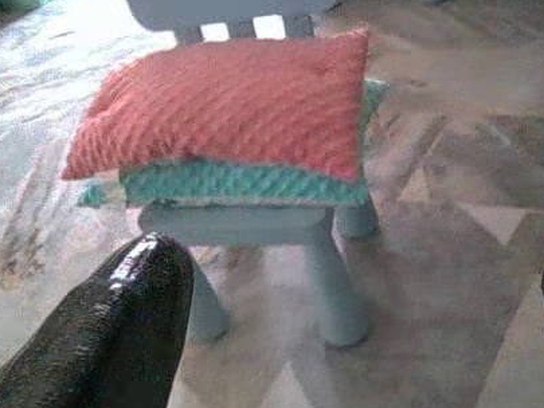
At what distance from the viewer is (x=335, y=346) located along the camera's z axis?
0.925 metres

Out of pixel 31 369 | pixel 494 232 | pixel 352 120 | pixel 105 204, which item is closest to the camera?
pixel 31 369

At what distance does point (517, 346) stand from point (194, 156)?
584mm

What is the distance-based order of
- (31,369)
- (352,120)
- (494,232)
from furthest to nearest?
1. (494,232)
2. (352,120)
3. (31,369)

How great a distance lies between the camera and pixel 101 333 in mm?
69

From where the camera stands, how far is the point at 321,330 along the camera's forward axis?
0.924 metres

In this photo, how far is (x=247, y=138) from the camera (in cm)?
69.3

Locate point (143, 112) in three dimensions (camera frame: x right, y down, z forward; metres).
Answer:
(-0.169, -0.122, 0.748)

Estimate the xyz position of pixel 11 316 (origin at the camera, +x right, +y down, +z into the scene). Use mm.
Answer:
(-541, 235, 1192)

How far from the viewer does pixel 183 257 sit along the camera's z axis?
96 mm

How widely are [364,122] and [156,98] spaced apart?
279mm

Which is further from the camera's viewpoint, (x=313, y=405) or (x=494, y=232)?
(x=494, y=232)

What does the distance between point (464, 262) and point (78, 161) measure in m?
0.670

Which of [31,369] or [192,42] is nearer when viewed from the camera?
[31,369]

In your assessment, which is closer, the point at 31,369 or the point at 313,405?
the point at 31,369

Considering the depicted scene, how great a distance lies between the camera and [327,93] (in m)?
0.692

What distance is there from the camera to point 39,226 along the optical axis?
140.1 cm

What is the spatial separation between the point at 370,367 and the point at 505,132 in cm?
66.3

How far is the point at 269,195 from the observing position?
0.752m

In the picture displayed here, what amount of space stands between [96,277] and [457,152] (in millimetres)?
1217

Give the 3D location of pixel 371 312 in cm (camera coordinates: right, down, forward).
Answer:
(17.7, 19.1, 95.5)

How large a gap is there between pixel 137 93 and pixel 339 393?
54.8 cm

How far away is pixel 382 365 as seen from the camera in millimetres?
876
